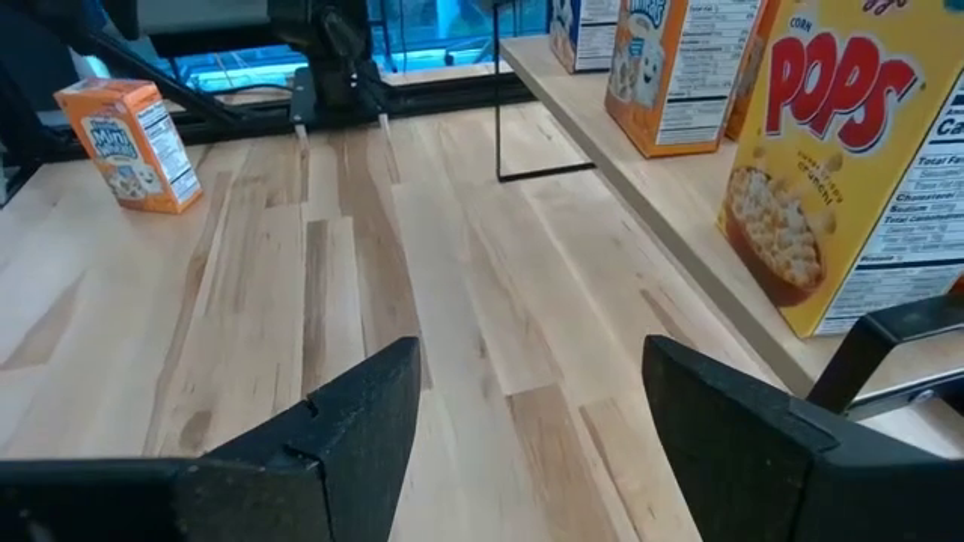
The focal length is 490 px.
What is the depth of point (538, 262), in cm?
43.2
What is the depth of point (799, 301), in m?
0.167
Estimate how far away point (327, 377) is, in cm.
34.2
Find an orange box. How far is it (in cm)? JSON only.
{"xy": [115, 110], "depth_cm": 43.3}
